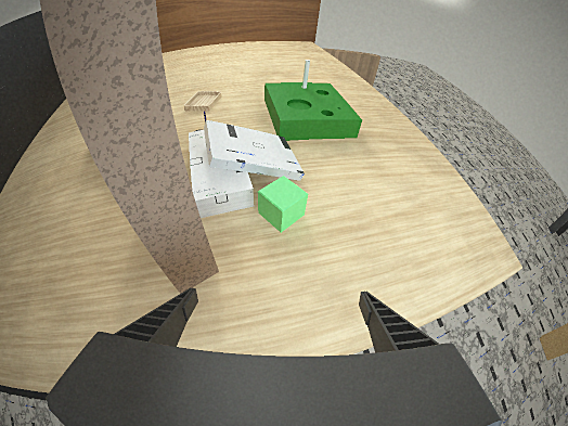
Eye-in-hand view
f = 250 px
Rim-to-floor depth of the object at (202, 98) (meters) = 0.008
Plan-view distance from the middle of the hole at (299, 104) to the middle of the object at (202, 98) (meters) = 0.197
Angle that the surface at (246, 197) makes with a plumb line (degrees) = 0
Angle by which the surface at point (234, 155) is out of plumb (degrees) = 67
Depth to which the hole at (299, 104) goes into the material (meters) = 0.007
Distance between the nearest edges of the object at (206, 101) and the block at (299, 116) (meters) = 0.089
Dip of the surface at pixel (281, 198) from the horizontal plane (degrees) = 0
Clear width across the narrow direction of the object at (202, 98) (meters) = 0.048
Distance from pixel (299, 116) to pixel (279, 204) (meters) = 0.179
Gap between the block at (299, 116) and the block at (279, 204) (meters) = 0.118
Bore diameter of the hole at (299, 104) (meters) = 0.040
